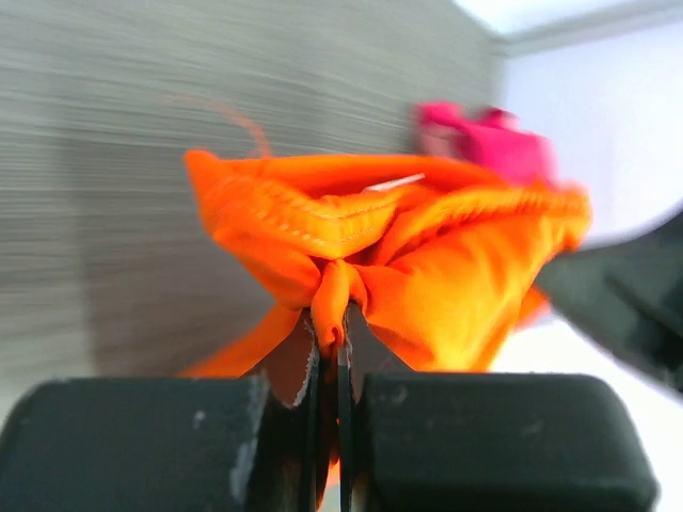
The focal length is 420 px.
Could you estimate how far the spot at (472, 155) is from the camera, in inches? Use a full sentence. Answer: Looking through the camera, the spot at (472, 155) is about 15.6 in away.
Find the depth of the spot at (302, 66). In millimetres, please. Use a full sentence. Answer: The camera sees the spot at (302, 66) at a depth of 292 mm.
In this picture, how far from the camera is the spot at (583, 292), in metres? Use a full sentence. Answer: The spot at (583, 292) has a depth from the camera of 0.186 m.
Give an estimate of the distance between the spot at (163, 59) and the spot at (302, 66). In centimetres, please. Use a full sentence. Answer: The distance of the spot at (163, 59) from the spot at (302, 66) is about 10.6 cm.
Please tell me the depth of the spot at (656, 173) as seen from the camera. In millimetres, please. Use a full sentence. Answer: From the viewpoint of this photo, the spot at (656, 173) is 556 mm away.
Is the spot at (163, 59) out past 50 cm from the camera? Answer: no
